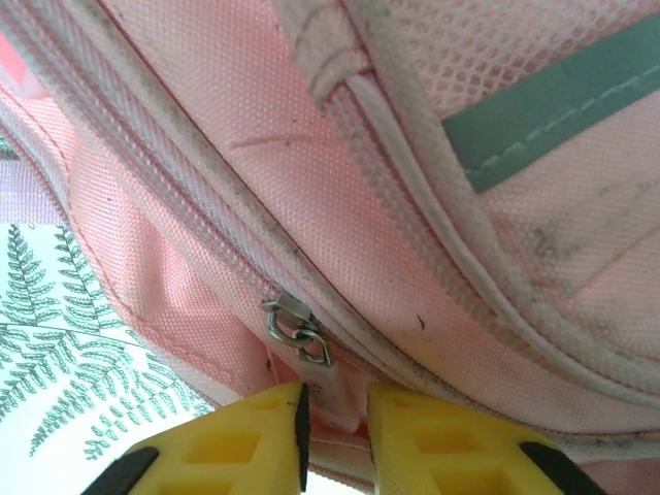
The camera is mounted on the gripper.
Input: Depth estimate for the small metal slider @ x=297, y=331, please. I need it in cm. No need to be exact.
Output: 8 centimetres, roughly.
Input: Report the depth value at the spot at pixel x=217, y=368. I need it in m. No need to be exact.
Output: Depth: 0.09 metres.
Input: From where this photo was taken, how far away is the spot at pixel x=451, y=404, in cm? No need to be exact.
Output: I'd say 8 centimetres.
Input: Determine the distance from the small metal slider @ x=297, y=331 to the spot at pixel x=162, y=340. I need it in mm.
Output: ~33 millimetres
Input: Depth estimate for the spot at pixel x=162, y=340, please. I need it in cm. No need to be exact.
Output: I'd say 9 centimetres.
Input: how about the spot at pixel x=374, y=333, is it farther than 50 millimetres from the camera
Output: yes
